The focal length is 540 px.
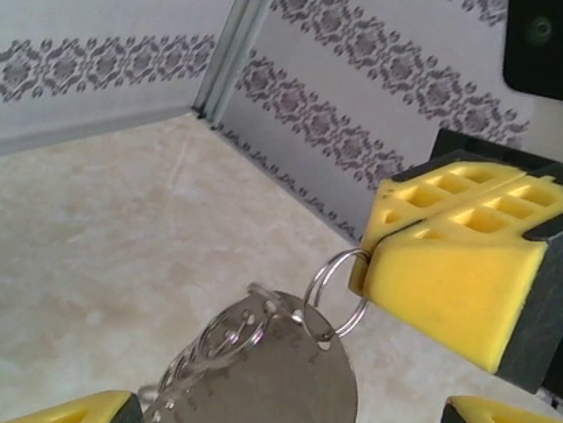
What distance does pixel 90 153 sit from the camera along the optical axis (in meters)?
0.623

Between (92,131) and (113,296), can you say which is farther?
(92,131)

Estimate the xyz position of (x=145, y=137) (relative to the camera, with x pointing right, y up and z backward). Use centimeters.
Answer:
(-17.6, 9.6, -69.8)

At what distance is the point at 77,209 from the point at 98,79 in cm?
19.7

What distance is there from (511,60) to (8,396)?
376 mm

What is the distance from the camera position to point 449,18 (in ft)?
2.161

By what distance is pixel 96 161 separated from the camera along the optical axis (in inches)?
24.18

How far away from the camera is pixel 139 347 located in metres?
0.450

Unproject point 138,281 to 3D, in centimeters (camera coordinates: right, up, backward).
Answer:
(-13.5, -6.6, -50.5)

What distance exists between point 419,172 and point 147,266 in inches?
16.04

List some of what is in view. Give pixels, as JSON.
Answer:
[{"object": "small split ring", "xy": [336, 294]}]

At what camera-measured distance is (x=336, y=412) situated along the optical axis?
4.90 inches

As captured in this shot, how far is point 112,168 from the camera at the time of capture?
2.028ft

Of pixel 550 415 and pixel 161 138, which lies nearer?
pixel 550 415

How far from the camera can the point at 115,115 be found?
72.3 cm

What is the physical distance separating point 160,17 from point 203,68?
155mm

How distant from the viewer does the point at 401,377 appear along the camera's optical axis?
0.559 m

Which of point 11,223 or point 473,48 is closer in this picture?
point 11,223
